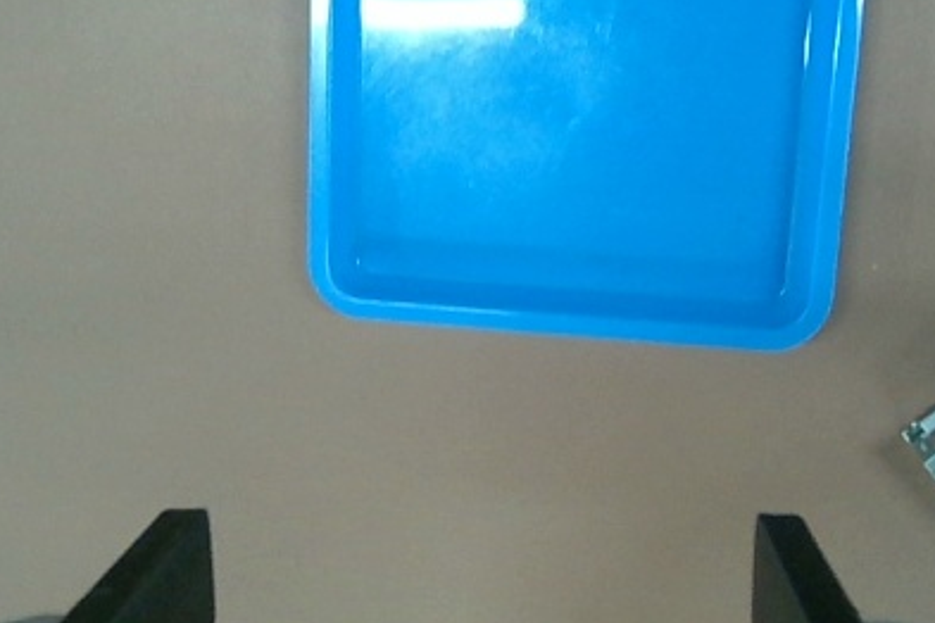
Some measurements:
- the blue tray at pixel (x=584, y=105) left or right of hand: Right.
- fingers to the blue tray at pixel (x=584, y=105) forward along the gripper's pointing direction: 0.44 m.
